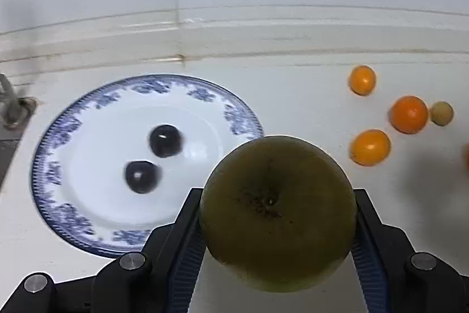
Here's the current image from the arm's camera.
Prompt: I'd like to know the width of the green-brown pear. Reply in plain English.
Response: The estimated width of the green-brown pear is 5 centimetres.

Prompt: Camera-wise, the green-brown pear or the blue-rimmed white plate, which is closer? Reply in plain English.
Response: Comparing how far the green-brown pear and the blue-rimmed white plate are from the camera, the nearer is the green-brown pear.

